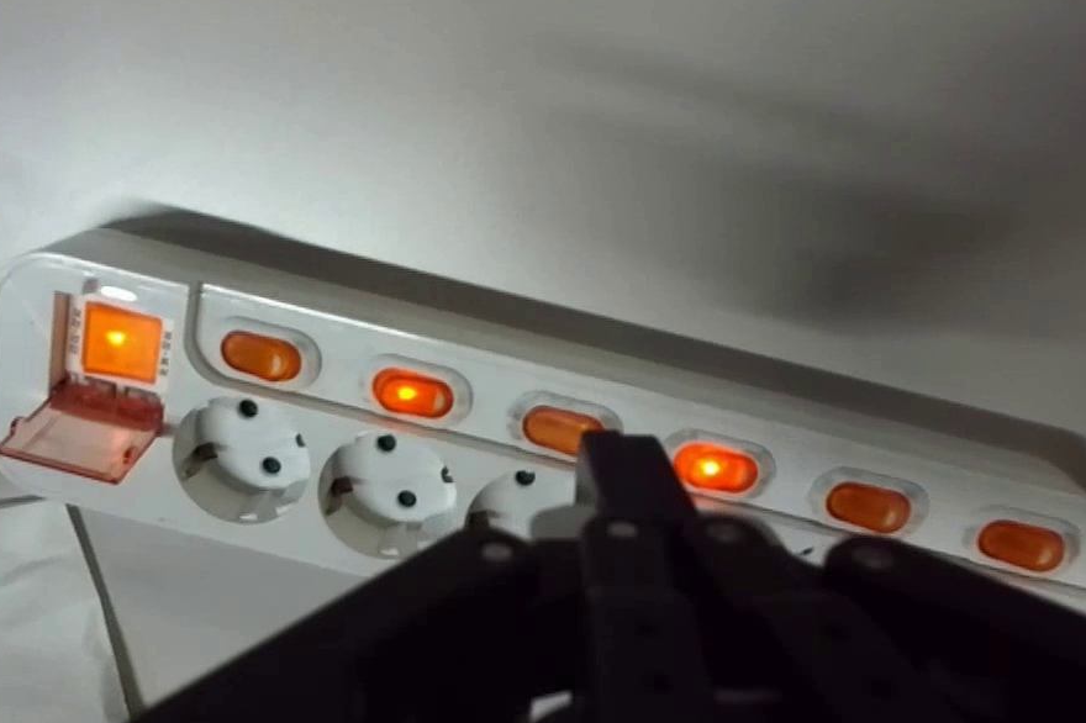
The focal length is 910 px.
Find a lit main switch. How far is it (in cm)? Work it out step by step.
Position in the image: (120, 342)
Edge pixels: (82, 336), (160, 352)
Apparent size = sqrt((160 - 82)**2 + (352 - 336)**2) = 80 px
Physical size ~ 2.2 cm
Depth = focal length * physical size / apparent size = 910 * 2.2 / 80 = 25.0 cm
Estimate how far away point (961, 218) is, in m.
0.252
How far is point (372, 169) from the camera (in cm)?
26.1
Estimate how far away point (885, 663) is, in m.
0.093
